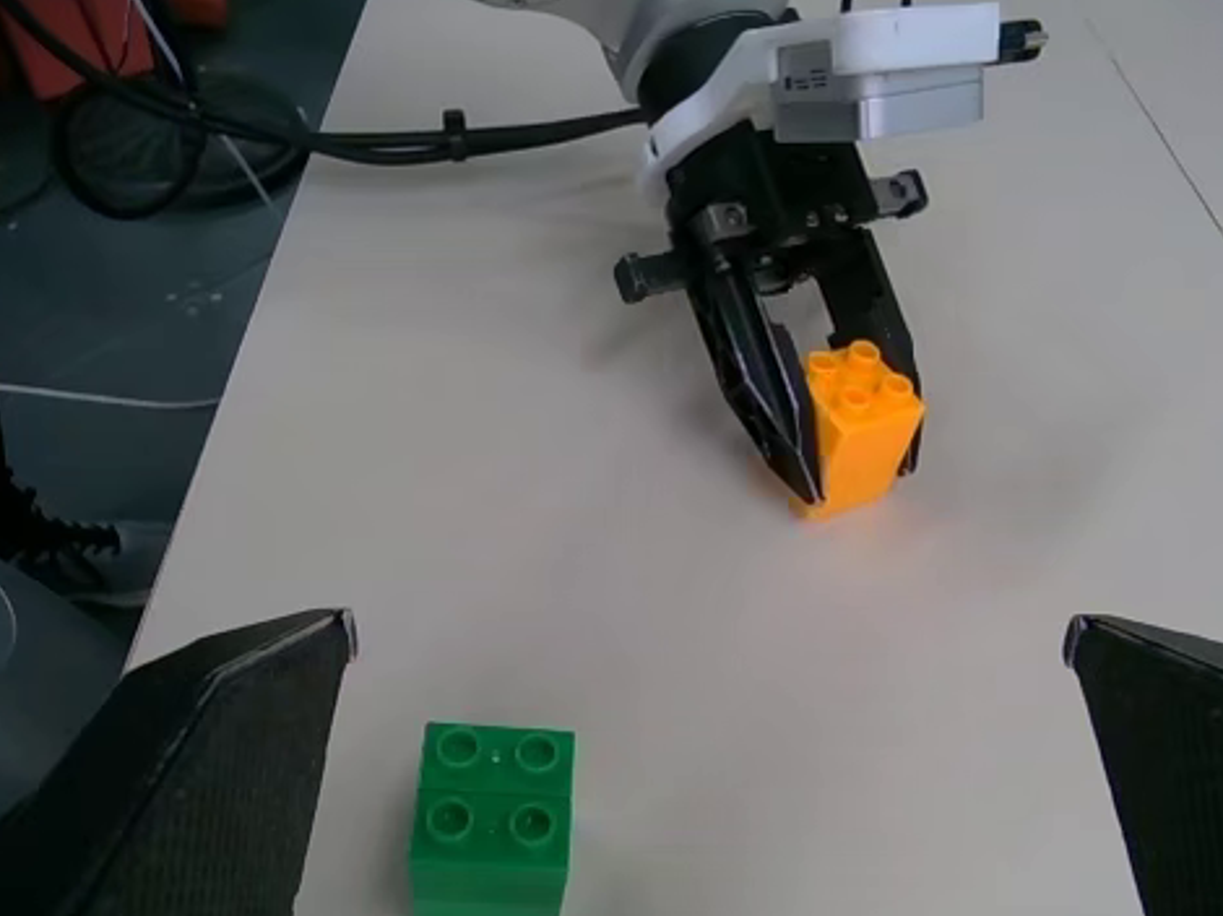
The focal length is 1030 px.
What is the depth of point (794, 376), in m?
0.284
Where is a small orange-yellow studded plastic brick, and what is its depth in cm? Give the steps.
Pixel: (867, 409)
Opposite edges: (854, 504), (869, 344)
Apparent span = √((869 − 854)² + (504 − 344)²) = 161 px
True span ≈ 4.7 cm
Distance from the camera = focal length × true span ÷ apparent span = 1030 × 4.7 ÷ 161 = 30.1 cm
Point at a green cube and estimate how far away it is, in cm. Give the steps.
Pixel: (493, 800)
Opposite edges: (414, 826), (567, 834)
Apparent span = √((567 − 414)² + (834 − 826)²) = 153 px
True span ≈ 2.9 cm
Distance from the camera = focal length × true span ÷ apparent span = 1030 × 2.9 ÷ 153 = 19.5 cm
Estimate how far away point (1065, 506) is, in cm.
32.7
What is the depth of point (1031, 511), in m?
0.322
